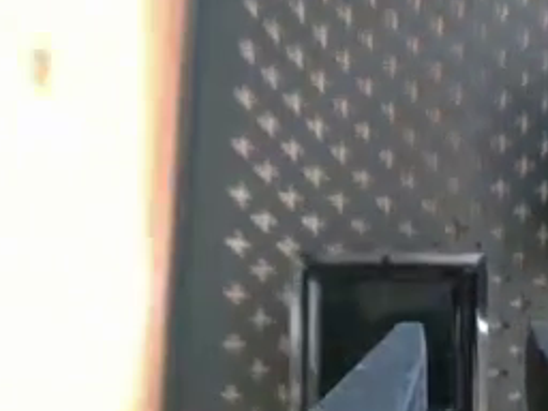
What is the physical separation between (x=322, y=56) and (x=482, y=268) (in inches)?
3.53

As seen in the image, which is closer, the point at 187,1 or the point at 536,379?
the point at 536,379

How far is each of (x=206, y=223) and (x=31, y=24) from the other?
82 millimetres

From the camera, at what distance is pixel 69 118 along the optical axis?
0.237 m

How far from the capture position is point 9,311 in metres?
0.230

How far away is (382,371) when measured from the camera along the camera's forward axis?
3.34 inches

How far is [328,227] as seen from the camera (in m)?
0.231

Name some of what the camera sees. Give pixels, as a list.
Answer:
- mesh tray (364, 116)

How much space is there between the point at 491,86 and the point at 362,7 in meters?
0.052

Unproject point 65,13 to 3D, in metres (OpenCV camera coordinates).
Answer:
(-0.064, -0.060, 0.242)

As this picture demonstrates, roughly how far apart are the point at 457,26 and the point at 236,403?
0.147 m

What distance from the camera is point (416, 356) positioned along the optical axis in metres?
0.089

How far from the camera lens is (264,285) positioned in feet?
0.749

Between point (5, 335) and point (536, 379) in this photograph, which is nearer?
point (536, 379)

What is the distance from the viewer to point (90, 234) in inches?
9.17

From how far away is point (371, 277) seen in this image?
0.741 feet

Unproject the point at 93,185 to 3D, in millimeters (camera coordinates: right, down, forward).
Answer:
(-54, -6, 235)
